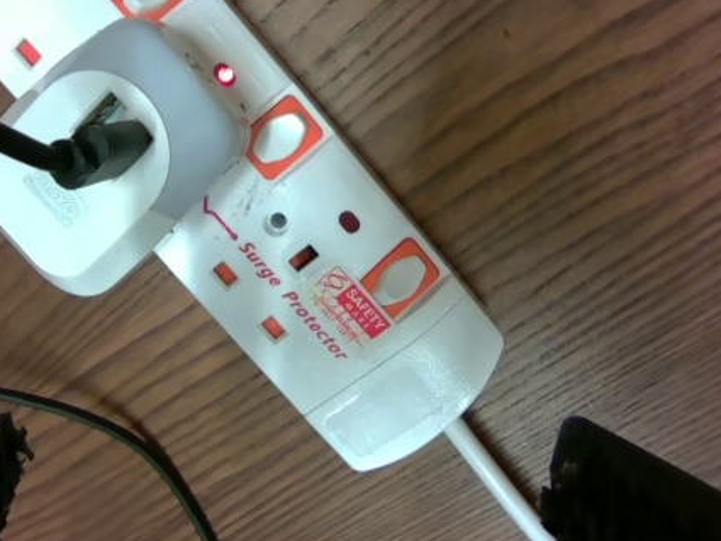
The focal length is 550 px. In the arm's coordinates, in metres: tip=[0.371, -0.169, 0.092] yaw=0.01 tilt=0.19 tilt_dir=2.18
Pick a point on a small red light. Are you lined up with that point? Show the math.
Small red light: at (231, 77)
Spot straight below the gripper: (316, 295)
Gap right in the picture ≈ -0.025 m
Gap up in the picture ≈ 0.062 m
Picture right, in the arm's axes = (cos(yaw), sin(yaw)) = (cos(0.01), sin(0.01)) = (1.000, 0.010)
Picture up, in the arm's axes = (-sin(yaw), cos(yaw)) = (-0.010, 1.000)
Move = gap right * picture right + gap up * picture up = -0.025 * (1.000, 0.010) + 0.062 * (-0.010, 1.000) = (-0.026, 0.062) m
Target = tip + move = (0.371, -0.169) + (-0.026, 0.062) = (0.345, -0.107) m
Distance to move = sqrt((-0.026)^2 + 0.062^2) = 0.067 m
Lined up (within 0.02 m)? 0.067 >= 0.02, so no
